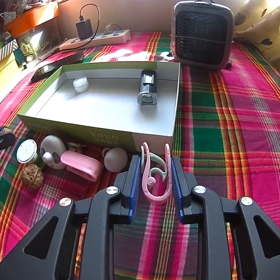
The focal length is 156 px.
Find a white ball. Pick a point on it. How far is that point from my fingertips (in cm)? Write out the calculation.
Where the fingertips would meet: pixel (155, 163), depth: about 12.9 cm
White ball: pixel (116, 159), depth: about 14.4 cm
Ahead = object depth - fingertip depth = 14.4 - 12.9 = 1.5 cm
Right of the fingertips: about -3.7 cm
Down from the fingertips: about 0.0 cm
Distance = sqrt(ahead^2 + right^2 + down^2) = sqrt(1.5^2 + (-3.7)^2 + 0.0^2) = 4.0 cm
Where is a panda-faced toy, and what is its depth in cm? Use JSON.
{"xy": [54, 154], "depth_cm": 14.9}
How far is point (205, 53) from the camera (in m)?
0.26
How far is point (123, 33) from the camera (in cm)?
42.0
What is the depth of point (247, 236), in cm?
4.2
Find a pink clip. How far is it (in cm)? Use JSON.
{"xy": [83, 165], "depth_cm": 13.9}
